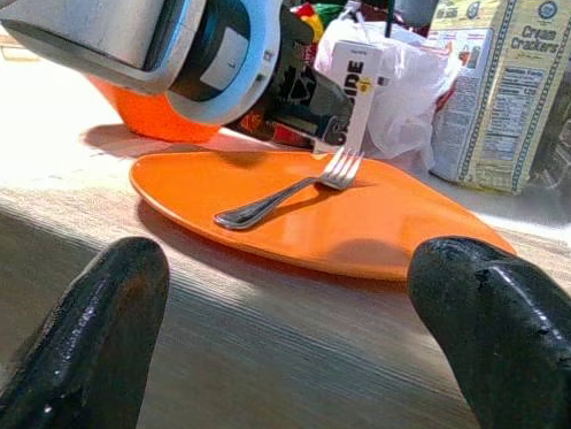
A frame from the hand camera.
- nearer item, the spot at pixel [503, 185] vs the spot at pixel [109, 40]: the spot at pixel [109, 40]
- nearer item, the spot at pixel [560, 176] vs the spot at pixel [472, 5]: the spot at pixel [472, 5]
- nearer item, the spot at pixel [369, 299] vs the spot at pixel [394, 350]: the spot at pixel [394, 350]
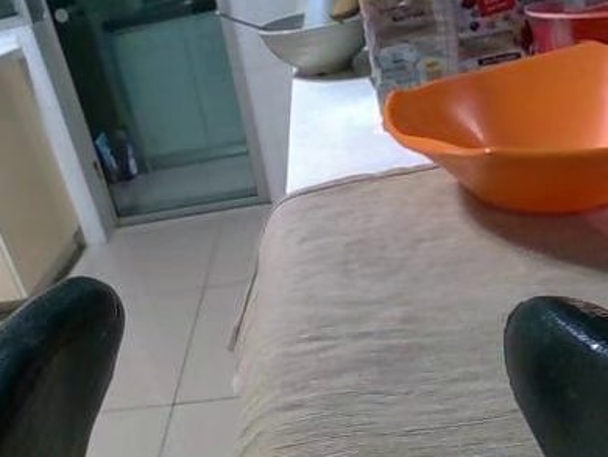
- nearer item, the spot at pixel [566, 64] vs the spot at pixel [270, 278]: the spot at pixel [270, 278]
- nearer item, the spot at pixel [568, 284] vs the spot at pixel [287, 256]: the spot at pixel [568, 284]
- nearer item, the spot at pixel [374, 256] vs the spot at pixel [431, 370]: the spot at pixel [431, 370]
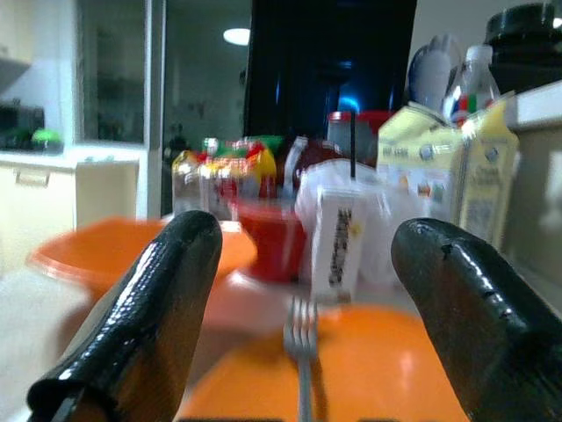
- nearer item, the spot at pixel [320, 386] vs the spot at pixel [365, 252]: the spot at pixel [320, 386]
- nearer item, the spot at pixel [544, 162] vs the spot at pixel [272, 156]: the spot at pixel [544, 162]
- nearer item, the spot at pixel [333, 336] vs the spot at pixel [469, 160]: the spot at pixel [333, 336]
